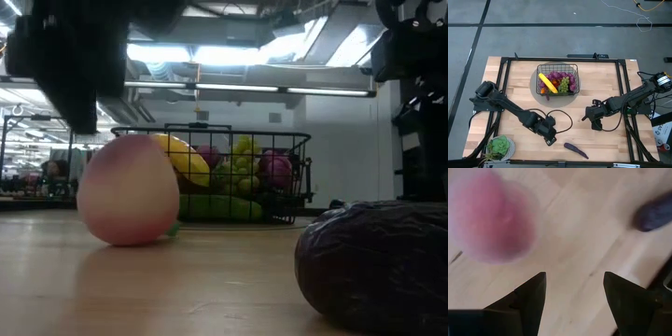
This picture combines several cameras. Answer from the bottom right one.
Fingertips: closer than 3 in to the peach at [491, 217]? No.
